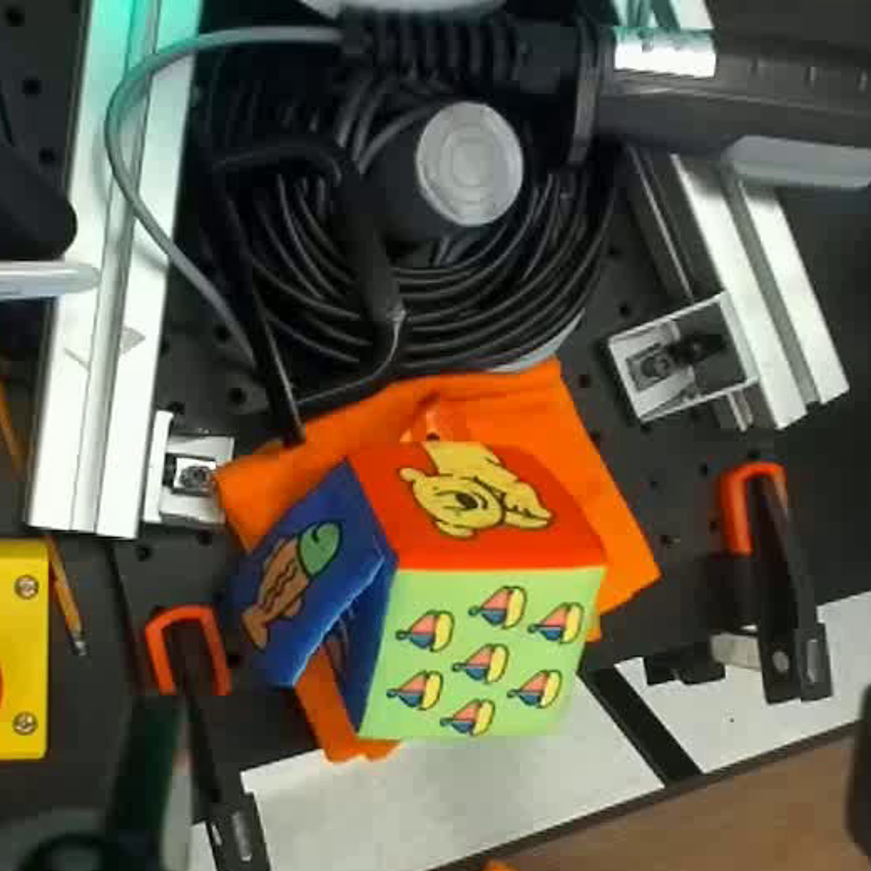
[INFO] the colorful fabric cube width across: 140 millimeters
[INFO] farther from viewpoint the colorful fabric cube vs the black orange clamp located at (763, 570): The black orange clamp
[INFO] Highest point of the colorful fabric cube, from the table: 119 millimeters
